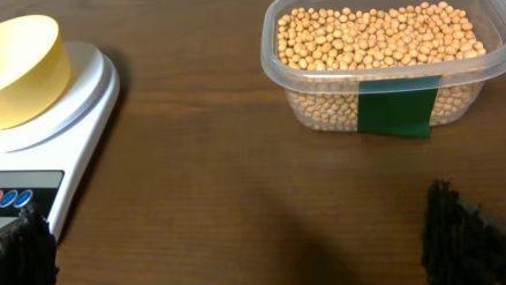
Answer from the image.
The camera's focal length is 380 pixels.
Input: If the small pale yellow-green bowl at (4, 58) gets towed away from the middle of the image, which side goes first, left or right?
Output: left
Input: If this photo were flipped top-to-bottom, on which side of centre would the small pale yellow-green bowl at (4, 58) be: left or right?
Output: left
